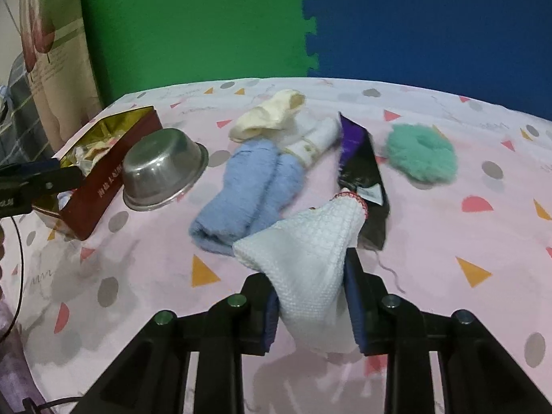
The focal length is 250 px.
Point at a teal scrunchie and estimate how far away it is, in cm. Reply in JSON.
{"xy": [422, 153], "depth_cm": 22.6}
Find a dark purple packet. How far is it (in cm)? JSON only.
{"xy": [360, 167], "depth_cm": 20.8}
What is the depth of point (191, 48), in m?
0.458
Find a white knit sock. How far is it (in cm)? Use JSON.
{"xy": [313, 252], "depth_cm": 10.7}
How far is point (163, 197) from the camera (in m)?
0.233
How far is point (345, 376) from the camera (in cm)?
11.7
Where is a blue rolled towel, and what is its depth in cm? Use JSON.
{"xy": [253, 187], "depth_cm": 19.9}
